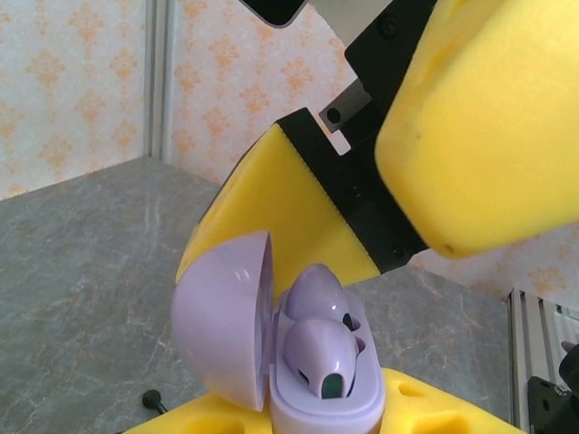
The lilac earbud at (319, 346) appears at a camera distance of 68 mm.
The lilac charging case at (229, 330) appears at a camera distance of 61 mm.
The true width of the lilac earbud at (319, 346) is 13 mm.
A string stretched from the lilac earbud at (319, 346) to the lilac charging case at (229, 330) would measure 16 mm.
